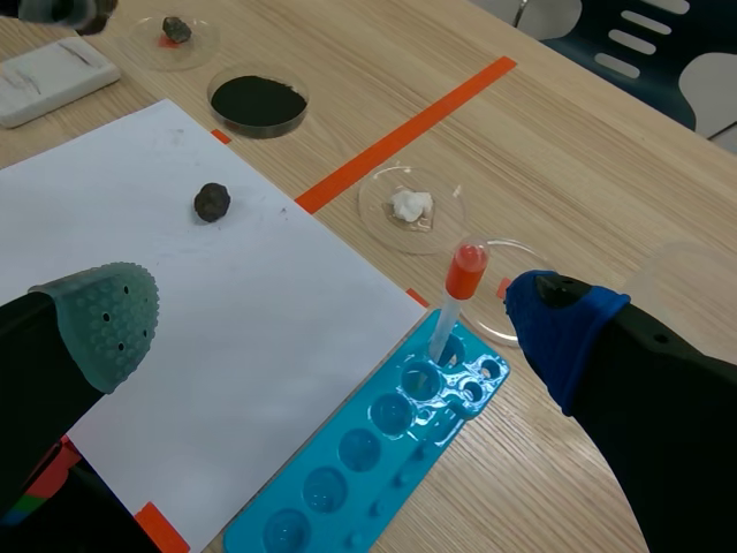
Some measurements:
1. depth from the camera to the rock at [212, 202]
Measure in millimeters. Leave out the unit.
327
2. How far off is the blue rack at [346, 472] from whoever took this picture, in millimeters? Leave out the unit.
249
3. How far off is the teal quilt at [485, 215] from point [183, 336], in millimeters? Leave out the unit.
not found
